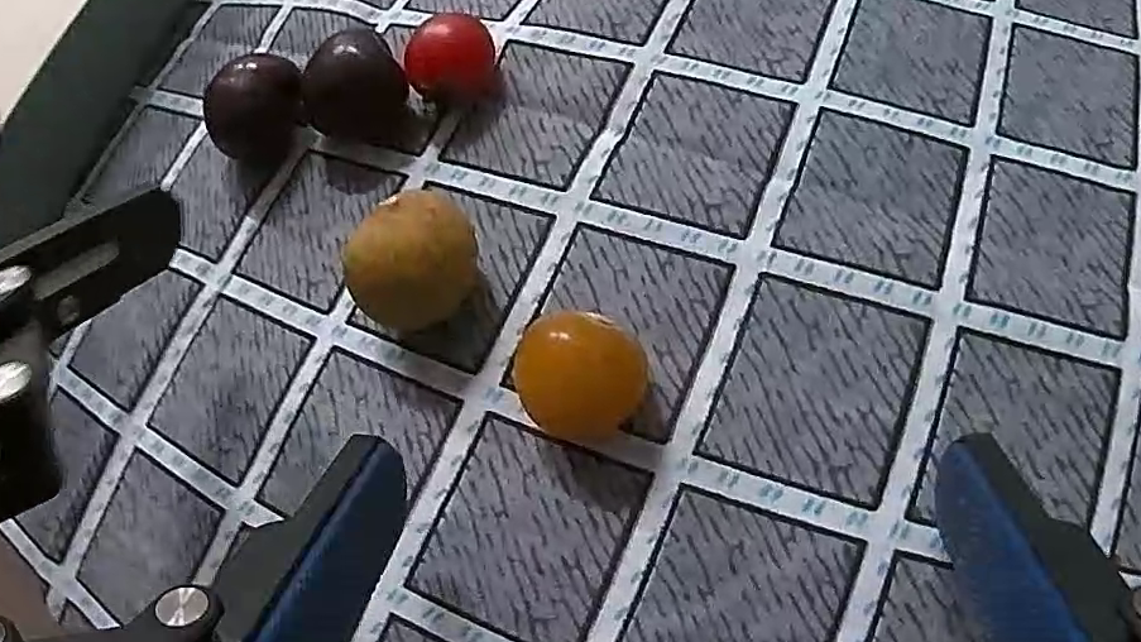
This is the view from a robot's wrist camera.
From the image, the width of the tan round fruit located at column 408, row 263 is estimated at 3 centimetres.
